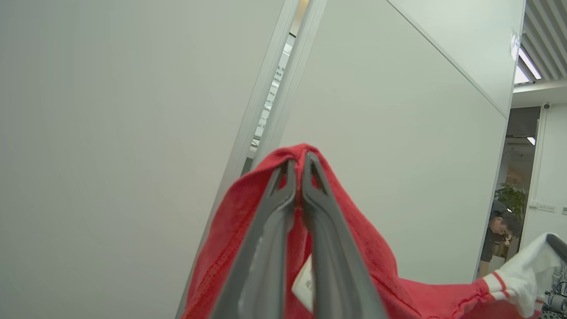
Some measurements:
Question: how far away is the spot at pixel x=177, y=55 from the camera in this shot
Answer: The camera is 384 mm from the spot at pixel x=177, y=55.

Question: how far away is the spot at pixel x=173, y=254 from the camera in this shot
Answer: The camera is 398 mm from the spot at pixel x=173, y=254.

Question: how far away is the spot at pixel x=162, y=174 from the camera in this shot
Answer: The camera is 387 mm from the spot at pixel x=162, y=174.

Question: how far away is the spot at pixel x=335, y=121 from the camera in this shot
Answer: The camera is 512 mm from the spot at pixel x=335, y=121.

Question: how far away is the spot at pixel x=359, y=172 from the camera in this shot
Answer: The camera is 549 mm from the spot at pixel x=359, y=172.

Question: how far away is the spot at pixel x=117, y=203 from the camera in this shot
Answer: The camera is 361 mm from the spot at pixel x=117, y=203.

